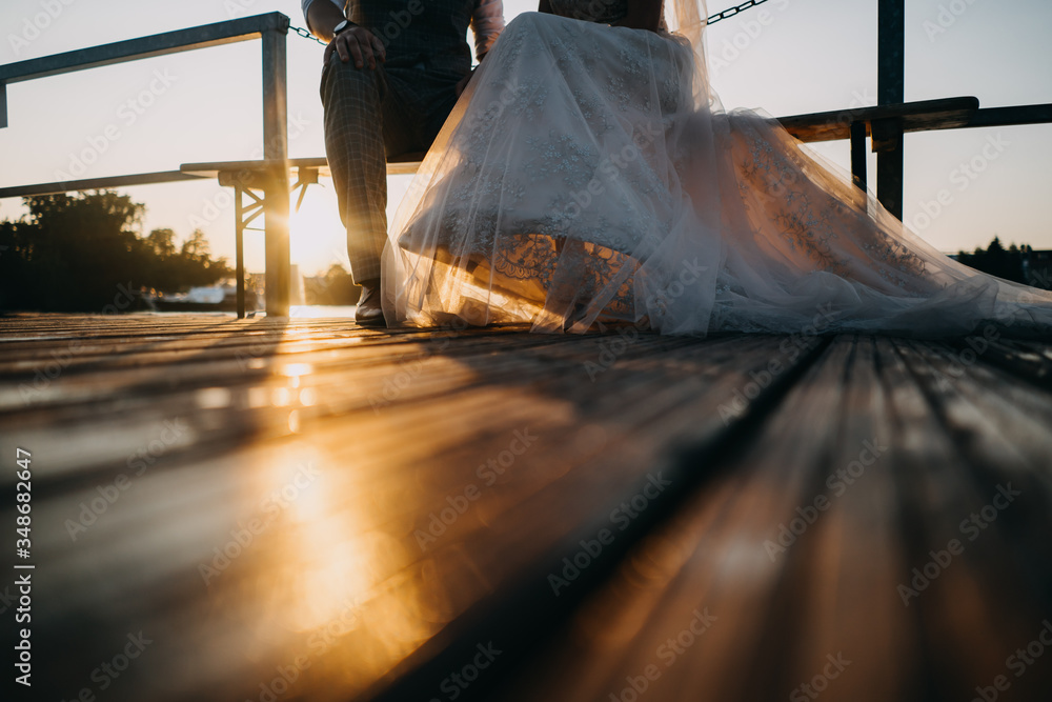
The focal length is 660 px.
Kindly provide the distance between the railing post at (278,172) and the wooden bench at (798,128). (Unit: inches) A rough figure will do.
My estimate is 69 in.
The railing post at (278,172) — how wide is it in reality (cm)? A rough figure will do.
Close to 8 cm.
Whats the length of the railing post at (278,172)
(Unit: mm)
1107 mm.
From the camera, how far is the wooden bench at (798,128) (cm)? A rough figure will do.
Approximately 169 cm.
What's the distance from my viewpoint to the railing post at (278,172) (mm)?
Maybe 2383 mm.
